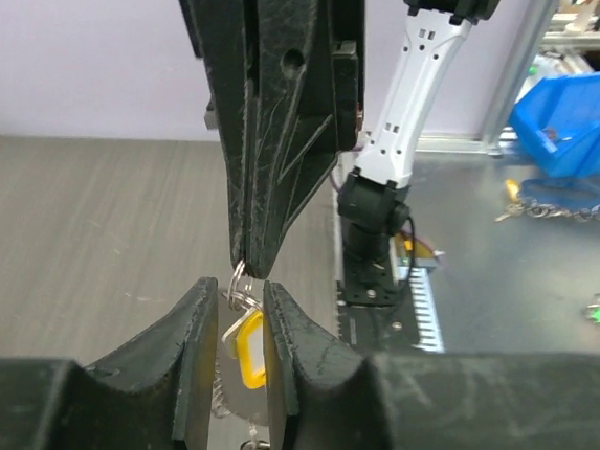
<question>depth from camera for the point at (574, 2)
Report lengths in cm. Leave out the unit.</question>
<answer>122</answer>
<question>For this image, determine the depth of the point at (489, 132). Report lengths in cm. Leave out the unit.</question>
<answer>89</answer>
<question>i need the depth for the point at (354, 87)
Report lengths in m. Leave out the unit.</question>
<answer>0.20</answer>
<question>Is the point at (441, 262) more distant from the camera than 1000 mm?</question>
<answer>no</answer>
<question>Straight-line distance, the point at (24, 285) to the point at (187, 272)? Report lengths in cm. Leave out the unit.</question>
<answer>24</answer>
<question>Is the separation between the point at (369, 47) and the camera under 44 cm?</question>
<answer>no</answer>
